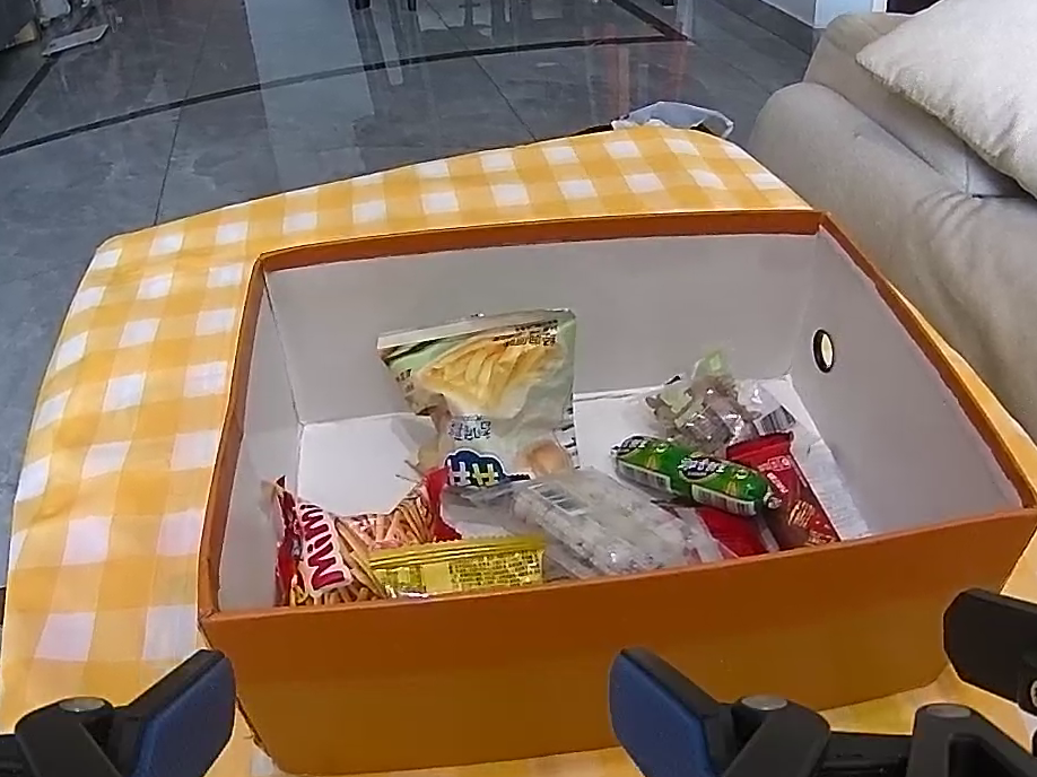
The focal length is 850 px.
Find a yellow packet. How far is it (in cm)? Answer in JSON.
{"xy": [489, 564], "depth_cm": 32.9}
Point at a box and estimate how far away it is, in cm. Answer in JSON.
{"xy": [503, 675], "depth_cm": 27.1}
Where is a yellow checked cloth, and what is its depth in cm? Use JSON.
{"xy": [101, 614], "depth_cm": 39.0}
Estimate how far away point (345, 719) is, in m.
0.289
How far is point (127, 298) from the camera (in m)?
0.596
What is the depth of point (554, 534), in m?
0.334
